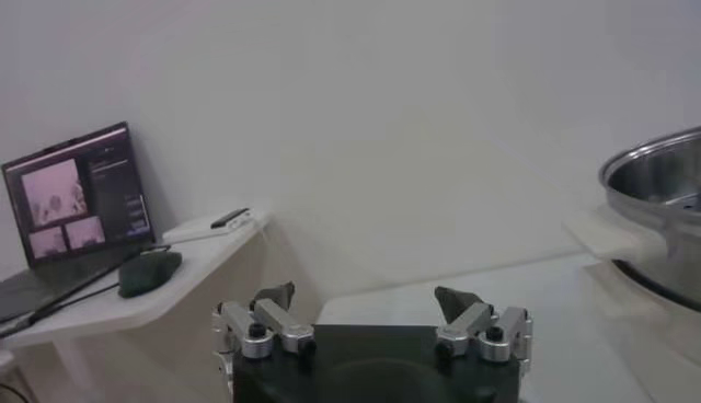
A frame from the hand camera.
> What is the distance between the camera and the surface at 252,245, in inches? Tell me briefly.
About 29 inches from the camera.
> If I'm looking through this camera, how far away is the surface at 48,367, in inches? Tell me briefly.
36 inches from the camera.
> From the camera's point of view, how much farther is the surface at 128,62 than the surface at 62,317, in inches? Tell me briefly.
Close to 9 inches.
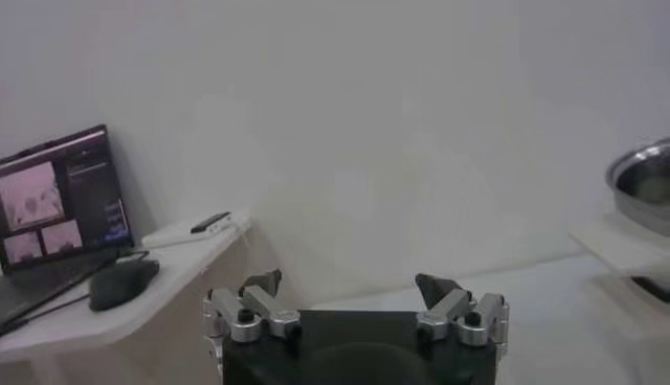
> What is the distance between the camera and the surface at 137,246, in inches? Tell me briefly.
About 27 inches from the camera.
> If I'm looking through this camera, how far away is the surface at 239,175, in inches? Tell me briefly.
26 inches from the camera.
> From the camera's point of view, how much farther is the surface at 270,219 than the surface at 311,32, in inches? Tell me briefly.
Close to 4 inches.
